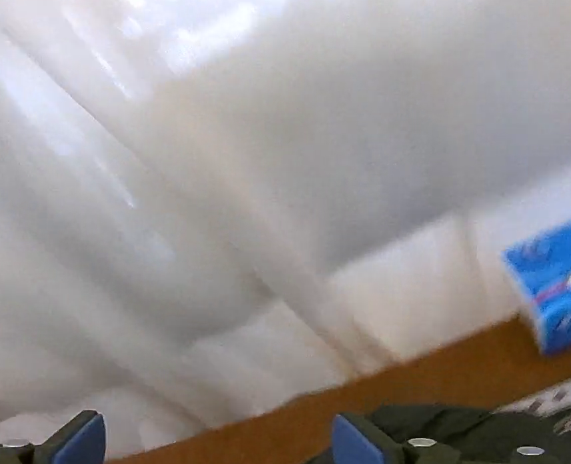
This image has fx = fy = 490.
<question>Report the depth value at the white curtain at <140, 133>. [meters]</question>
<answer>0.328 m</answer>
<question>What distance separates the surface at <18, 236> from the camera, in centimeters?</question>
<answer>35.8 cm</answer>
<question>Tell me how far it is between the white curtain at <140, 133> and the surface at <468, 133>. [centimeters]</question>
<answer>23.9 cm</answer>
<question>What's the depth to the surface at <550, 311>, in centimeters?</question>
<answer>34.6 cm</answer>
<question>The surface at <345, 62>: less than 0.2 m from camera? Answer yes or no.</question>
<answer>no</answer>
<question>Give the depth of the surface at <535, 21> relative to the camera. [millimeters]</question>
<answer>305 mm</answer>
